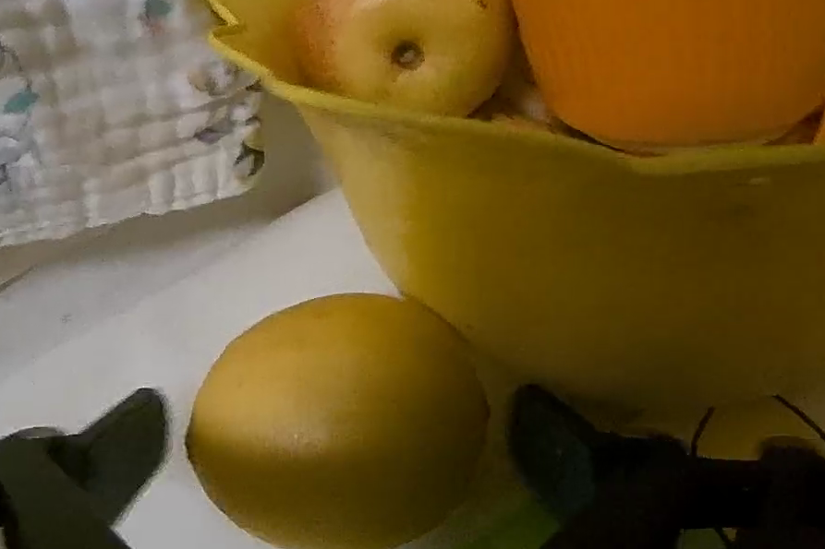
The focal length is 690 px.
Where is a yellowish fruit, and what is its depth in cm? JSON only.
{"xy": [341, 421], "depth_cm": 12.3}
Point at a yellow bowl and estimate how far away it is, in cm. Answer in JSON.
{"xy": [721, 275], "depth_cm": 9.2}
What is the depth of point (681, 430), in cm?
14.6
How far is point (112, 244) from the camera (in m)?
0.22
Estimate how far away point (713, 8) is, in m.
0.11
